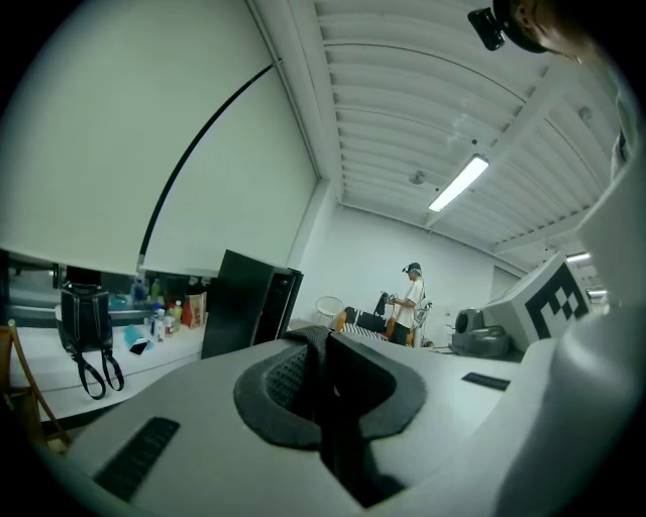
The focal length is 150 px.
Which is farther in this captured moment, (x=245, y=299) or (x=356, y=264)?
(x=356, y=264)

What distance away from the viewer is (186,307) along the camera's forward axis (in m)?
0.810

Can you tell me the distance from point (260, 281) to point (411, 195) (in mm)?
2789

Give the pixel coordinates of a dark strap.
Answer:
[337,443]

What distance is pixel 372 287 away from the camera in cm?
292.7

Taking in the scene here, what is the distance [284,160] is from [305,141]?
19.68 inches

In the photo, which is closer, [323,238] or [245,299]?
[245,299]

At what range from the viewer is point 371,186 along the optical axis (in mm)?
2613

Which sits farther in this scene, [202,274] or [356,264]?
[356,264]

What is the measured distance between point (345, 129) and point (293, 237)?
164.0cm

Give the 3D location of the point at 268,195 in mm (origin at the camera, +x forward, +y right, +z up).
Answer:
(1380, -542, 596)

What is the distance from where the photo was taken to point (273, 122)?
3.408 ft

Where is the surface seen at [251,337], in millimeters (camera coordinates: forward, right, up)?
(722, -393, -441)

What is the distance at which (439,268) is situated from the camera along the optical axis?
109.77 inches

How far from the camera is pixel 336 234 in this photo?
10.476ft

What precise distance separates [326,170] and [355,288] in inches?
86.68

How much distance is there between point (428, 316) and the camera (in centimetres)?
265.3

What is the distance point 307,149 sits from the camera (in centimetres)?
173.6
